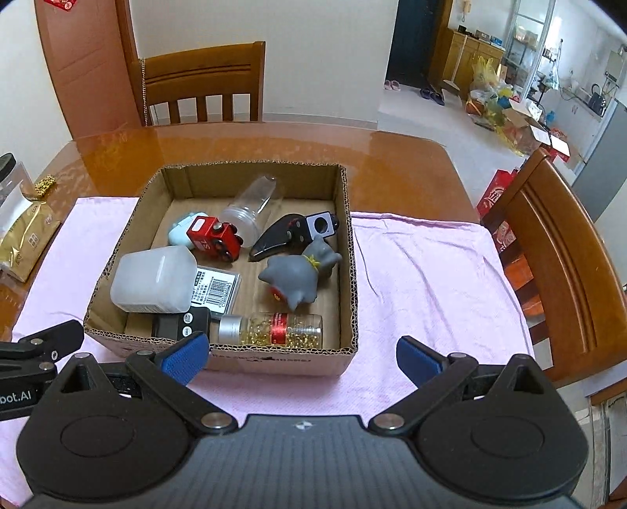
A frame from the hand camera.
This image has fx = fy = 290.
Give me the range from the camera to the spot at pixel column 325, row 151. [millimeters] 503 millimeters from the camera.
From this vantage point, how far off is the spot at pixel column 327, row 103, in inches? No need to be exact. Somewhere near 74 inches.
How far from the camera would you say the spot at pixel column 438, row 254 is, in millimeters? 372 millimeters, roughly.
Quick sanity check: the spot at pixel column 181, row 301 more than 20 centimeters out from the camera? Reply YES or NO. YES
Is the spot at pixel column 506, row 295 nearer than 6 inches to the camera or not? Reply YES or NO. NO
